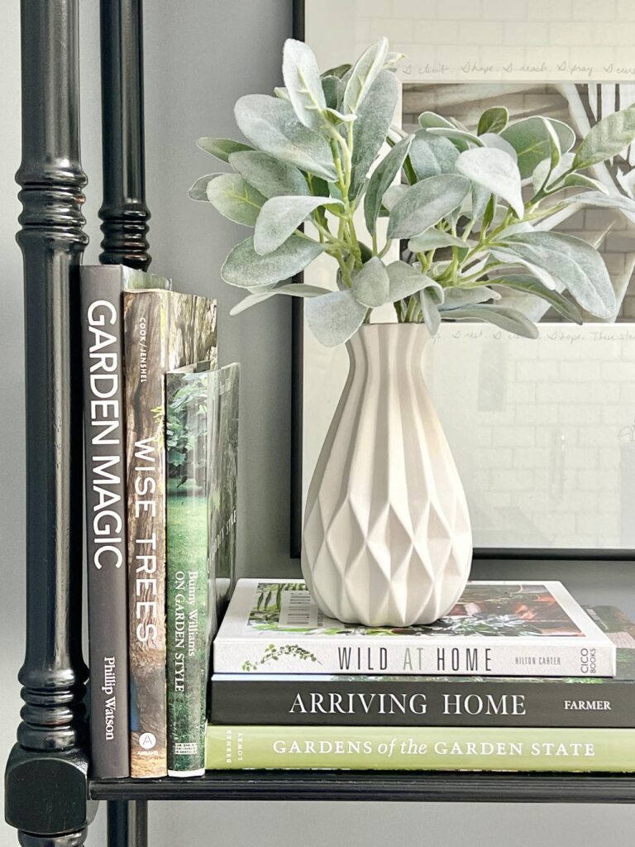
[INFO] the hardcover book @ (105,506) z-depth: 33.2 in.
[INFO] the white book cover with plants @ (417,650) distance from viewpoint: 34.2 in.
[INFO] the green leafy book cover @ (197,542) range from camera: 33.5 in.
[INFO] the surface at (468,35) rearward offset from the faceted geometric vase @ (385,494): 8.1 in.
